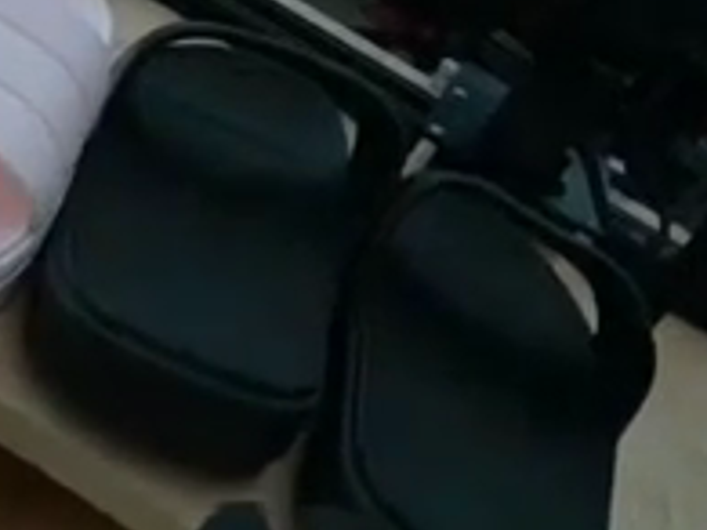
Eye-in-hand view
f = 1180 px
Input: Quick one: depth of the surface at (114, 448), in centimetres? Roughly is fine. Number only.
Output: 29
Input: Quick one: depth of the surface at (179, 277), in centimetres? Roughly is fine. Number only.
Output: 31
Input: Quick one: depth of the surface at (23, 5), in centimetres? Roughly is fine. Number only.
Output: 33
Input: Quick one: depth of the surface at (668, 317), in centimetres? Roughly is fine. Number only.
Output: 76
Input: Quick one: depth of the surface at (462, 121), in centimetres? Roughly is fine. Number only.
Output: 78
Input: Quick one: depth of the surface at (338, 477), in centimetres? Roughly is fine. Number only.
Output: 29
